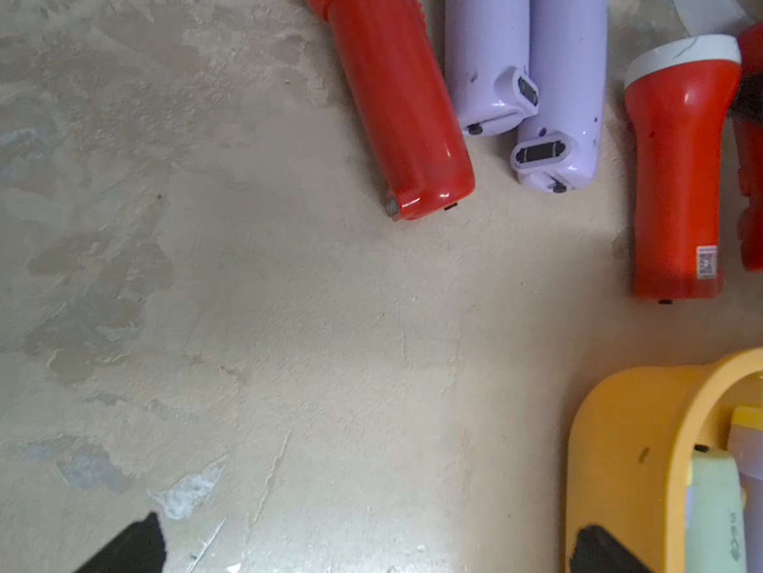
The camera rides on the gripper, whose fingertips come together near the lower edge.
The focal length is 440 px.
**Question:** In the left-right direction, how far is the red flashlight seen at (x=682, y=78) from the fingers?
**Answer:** 6 inches right

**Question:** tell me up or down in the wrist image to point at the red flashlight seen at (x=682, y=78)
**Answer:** up

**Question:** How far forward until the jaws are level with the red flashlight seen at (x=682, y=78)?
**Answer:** 7 inches

